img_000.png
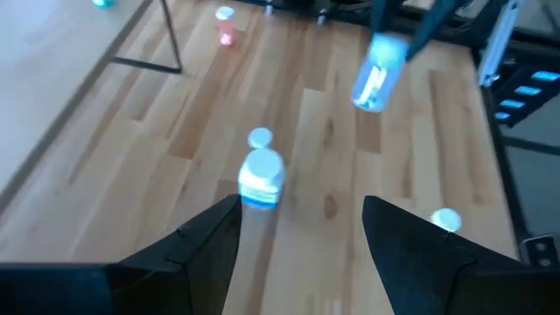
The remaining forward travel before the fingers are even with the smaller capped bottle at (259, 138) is 0.236 m.
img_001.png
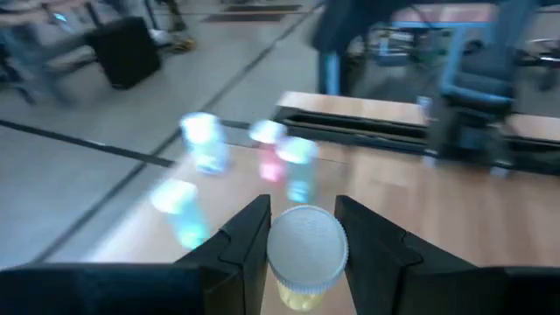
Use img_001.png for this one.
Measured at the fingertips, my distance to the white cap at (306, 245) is 0.024 m.
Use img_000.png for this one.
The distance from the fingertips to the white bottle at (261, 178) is 0.190 m.
